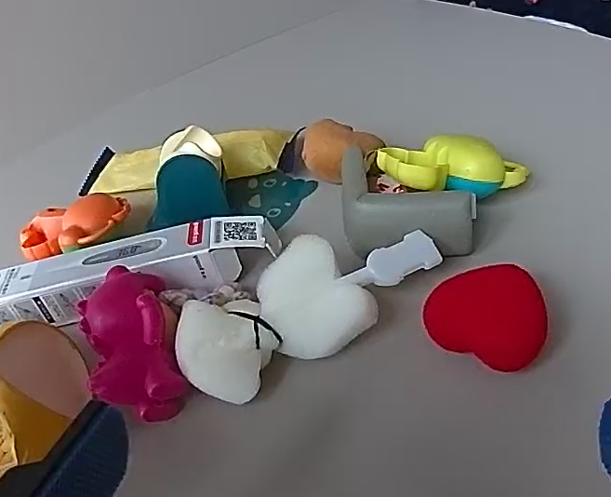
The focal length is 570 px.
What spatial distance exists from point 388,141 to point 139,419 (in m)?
0.22

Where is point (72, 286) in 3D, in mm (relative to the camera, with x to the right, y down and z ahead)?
(-112, 18, 256)

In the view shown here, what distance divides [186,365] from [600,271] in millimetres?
181

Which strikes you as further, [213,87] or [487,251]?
[213,87]

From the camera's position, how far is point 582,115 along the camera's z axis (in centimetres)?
33.4

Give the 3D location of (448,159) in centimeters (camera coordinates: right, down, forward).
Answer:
(6.9, -4.3, 26.9)

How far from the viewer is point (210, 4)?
0.50 m

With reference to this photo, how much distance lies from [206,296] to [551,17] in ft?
1.69

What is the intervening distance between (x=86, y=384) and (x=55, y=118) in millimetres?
326

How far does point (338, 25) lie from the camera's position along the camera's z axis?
55.0cm

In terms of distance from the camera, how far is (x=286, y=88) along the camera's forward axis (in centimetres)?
44.1

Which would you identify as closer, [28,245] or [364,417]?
[364,417]

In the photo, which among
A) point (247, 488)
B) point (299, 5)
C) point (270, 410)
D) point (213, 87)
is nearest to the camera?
point (247, 488)

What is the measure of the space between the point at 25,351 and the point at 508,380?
0.18m

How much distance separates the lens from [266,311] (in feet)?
0.72

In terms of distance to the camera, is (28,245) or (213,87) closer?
(28,245)

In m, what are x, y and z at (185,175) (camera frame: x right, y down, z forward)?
(-0.063, -0.037, 0.290)

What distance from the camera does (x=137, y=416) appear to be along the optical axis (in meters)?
0.22

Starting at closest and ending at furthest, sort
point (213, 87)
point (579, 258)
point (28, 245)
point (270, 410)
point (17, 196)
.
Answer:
1. point (270, 410)
2. point (579, 258)
3. point (28, 245)
4. point (17, 196)
5. point (213, 87)

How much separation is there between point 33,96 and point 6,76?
0.03m

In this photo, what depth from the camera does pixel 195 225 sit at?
270mm

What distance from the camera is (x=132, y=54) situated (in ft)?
1.57

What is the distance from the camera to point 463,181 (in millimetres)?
263
